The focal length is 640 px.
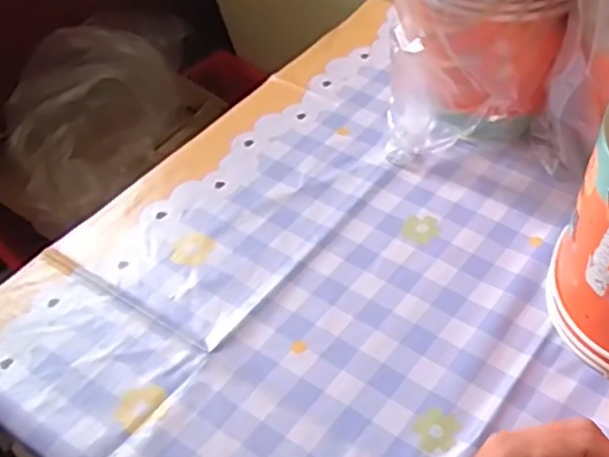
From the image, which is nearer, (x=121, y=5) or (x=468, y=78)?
(x=468, y=78)

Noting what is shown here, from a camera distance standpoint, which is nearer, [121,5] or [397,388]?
[397,388]

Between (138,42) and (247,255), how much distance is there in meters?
0.533

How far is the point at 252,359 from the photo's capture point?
0.488 metres

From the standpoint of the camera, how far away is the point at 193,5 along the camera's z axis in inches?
45.22

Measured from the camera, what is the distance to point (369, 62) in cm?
73.2

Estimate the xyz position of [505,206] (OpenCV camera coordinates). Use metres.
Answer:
(0.177, -0.020, 0.543)

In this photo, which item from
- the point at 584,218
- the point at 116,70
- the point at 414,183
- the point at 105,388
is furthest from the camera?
the point at 116,70

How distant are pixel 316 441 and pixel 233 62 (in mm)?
897

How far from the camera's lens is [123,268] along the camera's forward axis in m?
0.577

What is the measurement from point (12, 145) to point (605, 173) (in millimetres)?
766

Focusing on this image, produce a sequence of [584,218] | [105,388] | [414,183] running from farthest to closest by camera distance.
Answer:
[414,183]
[105,388]
[584,218]

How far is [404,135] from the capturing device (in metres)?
0.598

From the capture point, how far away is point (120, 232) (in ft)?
1.992

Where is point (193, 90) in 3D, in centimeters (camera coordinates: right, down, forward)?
(-14.8, -19.7, 104.0)

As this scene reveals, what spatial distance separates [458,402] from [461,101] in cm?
26.9

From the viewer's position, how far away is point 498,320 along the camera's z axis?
0.462 metres

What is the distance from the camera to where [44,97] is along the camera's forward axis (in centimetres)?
91.9

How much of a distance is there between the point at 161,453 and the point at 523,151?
39.6 cm

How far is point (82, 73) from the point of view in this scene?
93.4 cm

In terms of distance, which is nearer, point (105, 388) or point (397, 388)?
point (397, 388)

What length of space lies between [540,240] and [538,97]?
12.6 cm

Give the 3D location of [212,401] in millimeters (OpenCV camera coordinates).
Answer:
(-62, 124, 472)
